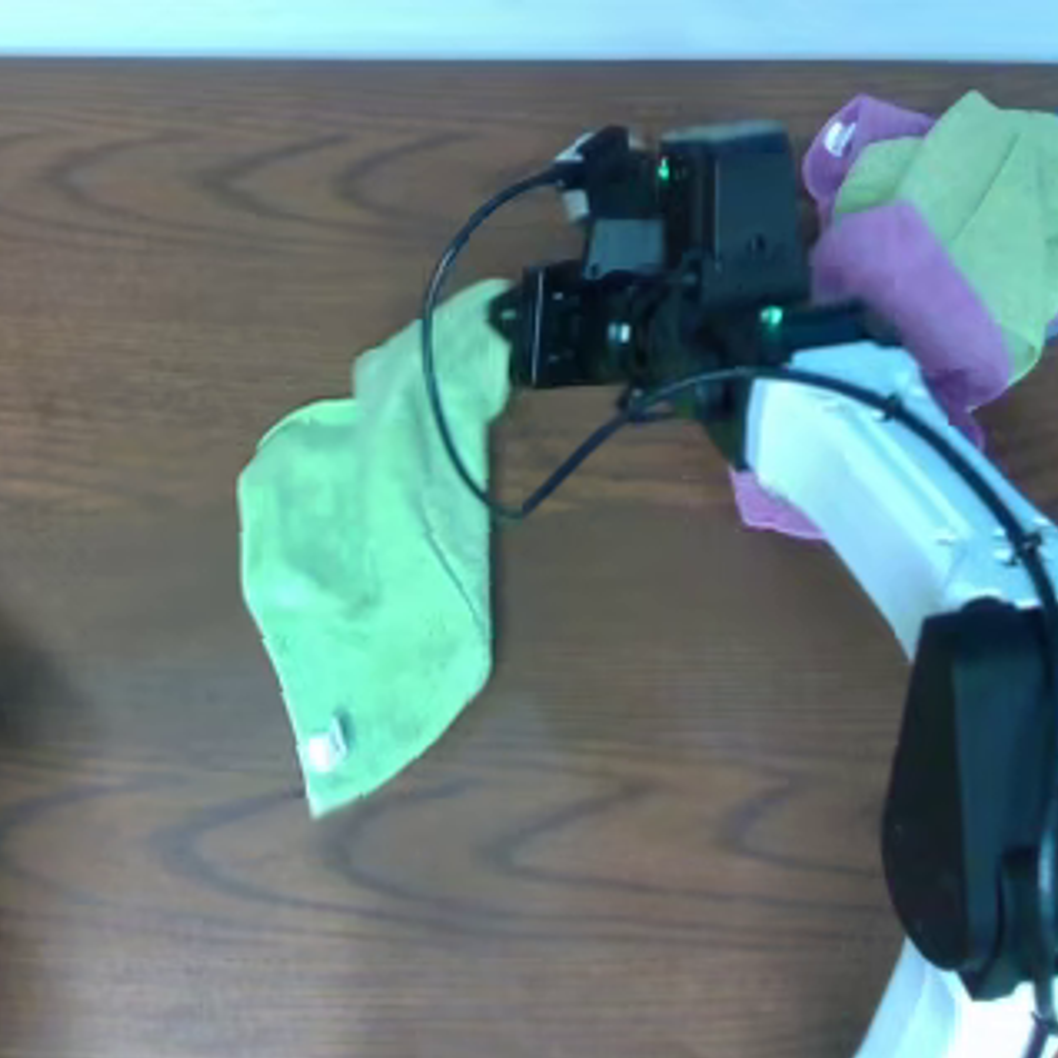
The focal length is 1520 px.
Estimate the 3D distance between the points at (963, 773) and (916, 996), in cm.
14.6
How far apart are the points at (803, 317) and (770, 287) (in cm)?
4.8
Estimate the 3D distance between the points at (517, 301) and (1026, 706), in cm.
45.7
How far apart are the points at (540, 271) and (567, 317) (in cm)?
2.9
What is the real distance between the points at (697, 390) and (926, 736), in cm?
21.8
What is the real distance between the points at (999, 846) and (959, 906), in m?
0.025
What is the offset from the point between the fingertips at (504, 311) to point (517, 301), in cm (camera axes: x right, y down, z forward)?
0.5, -0.1, -2.4
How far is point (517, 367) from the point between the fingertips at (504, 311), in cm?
9.4
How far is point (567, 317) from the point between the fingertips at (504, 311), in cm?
10.4
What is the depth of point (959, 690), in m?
0.470
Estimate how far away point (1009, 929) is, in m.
0.489
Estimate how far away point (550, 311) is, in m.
0.786
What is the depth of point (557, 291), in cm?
78.5
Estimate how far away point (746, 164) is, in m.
0.674
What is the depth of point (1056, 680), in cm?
51.0
